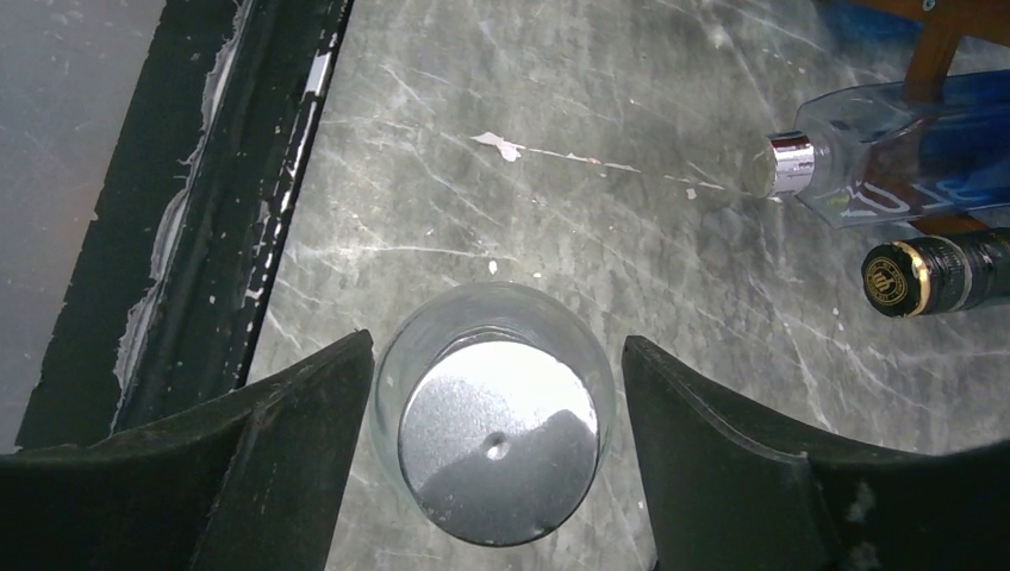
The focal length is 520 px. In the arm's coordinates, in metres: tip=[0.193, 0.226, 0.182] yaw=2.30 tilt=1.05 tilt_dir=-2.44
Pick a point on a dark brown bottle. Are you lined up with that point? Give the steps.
Dark brown bottle: at (930, 274)
Going straight down, the gripper lands at: (494, 347)
Offset right in the picture: about 0.151 m
Offset up in the picture: about 0.027 m
Picture right, in the arm's axes = (cos(yaw), sin(yaw)) = (cos(2.30), sin(2.30)) = (-0.666, 0.746)
Picture up, in the arm's axes = (-sin(yaw), cos(yaw)) = (-0.746, -0.666)
Move = offset right * picture right + offset up * picture up = 0.151 * (-0.666, 0.746) + 0.027 * (-0.746, -0.666) = (-0.121, 0.095) m
Target = tip + move = (0.193, 0.226) + (-0.121, 0.095) = (0.072, 0.321) m
Distance to move = sqrt((-0.121)^2 + 0.095^2) = 0.154 m
Lined up (within 0.02 m)? 0.154 >= 0.02, so no
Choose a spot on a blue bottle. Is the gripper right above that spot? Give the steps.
Blue bottle: at (885, 159)
Going straight down, the gripper lands at: (494, 347)
Offset right in the picture: about 0.194 m
Offset up in the picture: about 0.099 m
Picture right, in the arm's axes = (cos(yaw), sin(yaw)) = (cos(2.30), sin(2.30)) = (-0.666, 0.746)
Picture up, in the arm's axes = (-sin(yaw), cos(yaw)) = (-0.746, -0.666)
Move = offset right * picture right + offset up * picture up = 0.194 * (-0.666, 0.746) + 0.099 * (-0.746, -0.666) = (-0.203, 0.079) m
Target = tip + move = (0.193, 0.226) + (-0.203, 0.079) = (-0.010, 0.305) m
Distance to move = sqrt((-0.203)^2 + 0.079^2) = 0.218 m
Lined up (within 0.02 m)? 0.218 >= 0.02, so no
